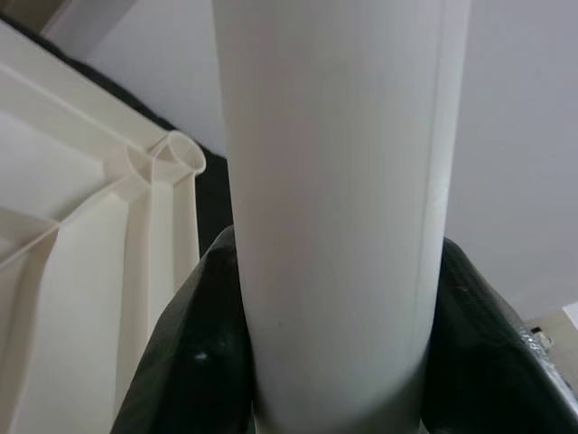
How far apart are the spot at (x=368, y=193) and the spot at (x=374, y=61) in real space, point to point?
~2 cm
distance from camera to the spot at (x=376, y=262)?
~5 cm
Tell me the distance between the camera and the spot at (x=353, y=243).
~5 cm
The spot at (x=368, y=193): less than 2 cm from camera?
no
How far from the camera would you say the spot at (x=502, y=307) is?
~6 cm
Has the spot at (x=369, y=153) got more than 6.9 cm of space between it and the camera?
no
